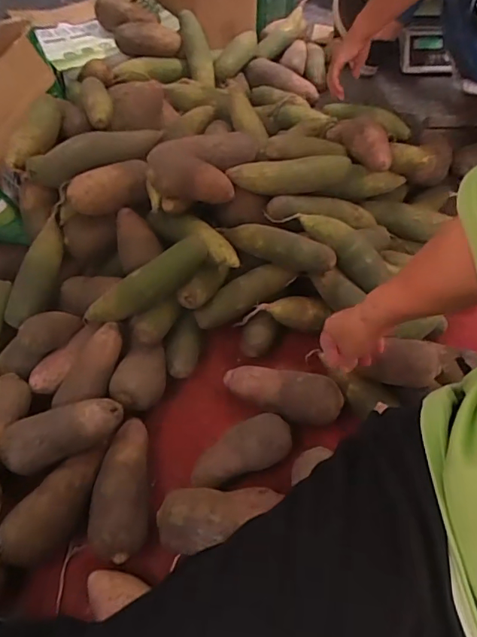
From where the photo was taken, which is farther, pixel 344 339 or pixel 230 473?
pixel 230 473

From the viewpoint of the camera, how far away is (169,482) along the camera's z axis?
69.2 centimetres

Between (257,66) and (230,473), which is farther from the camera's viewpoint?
(257,66)

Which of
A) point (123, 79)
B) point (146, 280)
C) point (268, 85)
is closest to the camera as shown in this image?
point (146, 280)

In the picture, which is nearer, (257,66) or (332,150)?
(332,150)

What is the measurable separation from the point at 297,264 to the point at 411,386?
0.249 meters

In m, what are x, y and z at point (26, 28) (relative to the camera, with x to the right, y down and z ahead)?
(-0.425, -0.581, 0.921)

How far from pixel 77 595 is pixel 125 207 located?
0.571 metres

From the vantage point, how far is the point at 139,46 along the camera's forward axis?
1.078 m

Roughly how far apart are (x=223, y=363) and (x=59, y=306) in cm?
29.3

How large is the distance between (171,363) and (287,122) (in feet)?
2.149

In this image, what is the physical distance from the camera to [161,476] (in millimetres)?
691

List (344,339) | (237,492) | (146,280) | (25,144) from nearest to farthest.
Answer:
(344,339) < (237,492) < (146,280) < (25,144)

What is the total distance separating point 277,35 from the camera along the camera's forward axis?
118.9 centimetres

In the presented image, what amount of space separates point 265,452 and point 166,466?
6.45 inches

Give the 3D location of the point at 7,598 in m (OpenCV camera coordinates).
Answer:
(-0.275, 0.333, 0.546)

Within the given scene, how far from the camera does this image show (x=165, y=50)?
1.101 meters

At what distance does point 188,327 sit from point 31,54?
26.35 inches

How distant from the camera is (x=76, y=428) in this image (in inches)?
24.02

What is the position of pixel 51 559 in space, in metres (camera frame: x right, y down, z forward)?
(-0.242, 0.311, 0.594)

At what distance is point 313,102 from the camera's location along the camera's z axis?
116.9 cm

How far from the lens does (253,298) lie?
0.747 metres

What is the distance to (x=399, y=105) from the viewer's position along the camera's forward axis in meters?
1.183
